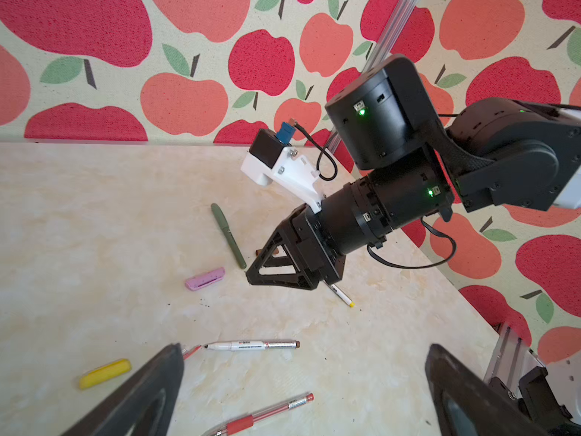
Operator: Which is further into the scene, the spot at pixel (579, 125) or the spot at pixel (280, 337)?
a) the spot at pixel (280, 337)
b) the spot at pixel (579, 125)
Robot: a
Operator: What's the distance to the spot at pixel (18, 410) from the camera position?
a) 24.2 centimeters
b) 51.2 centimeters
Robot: a
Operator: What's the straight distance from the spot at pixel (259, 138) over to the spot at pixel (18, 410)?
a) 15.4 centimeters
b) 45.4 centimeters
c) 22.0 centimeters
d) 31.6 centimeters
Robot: d
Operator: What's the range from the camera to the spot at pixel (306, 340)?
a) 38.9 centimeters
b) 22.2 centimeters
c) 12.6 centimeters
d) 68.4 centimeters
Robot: a
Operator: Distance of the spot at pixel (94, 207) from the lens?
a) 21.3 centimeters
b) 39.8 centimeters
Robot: b
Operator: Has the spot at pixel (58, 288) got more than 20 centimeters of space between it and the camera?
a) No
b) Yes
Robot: b
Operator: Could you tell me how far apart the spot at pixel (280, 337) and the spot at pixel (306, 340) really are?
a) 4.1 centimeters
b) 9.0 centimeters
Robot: a
